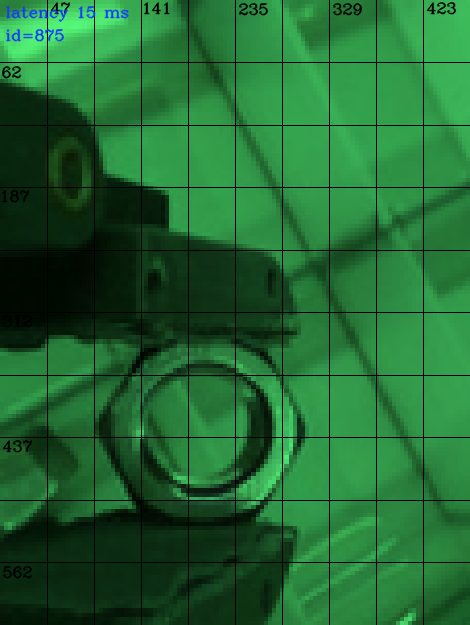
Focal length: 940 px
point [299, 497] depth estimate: 201 mm
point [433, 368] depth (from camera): 181 mm
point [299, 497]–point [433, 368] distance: 43 mm
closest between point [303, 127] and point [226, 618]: point [226, 618]
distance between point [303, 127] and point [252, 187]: 30 mm
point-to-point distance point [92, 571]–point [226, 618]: 13 mm
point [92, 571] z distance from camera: 82 mm
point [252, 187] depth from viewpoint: 208 mm
